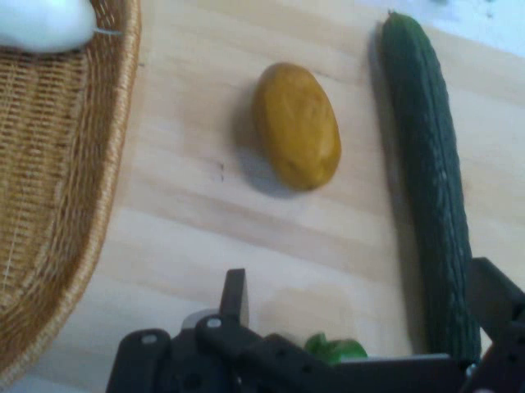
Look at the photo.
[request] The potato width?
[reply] 5.2 centimeters
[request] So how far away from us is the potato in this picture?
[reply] 32.2 centimeters
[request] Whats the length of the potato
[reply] 9.0 centimeters
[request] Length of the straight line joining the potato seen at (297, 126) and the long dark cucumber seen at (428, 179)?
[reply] 10.3 centimeters
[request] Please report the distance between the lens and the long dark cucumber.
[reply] 34.9 centimeters
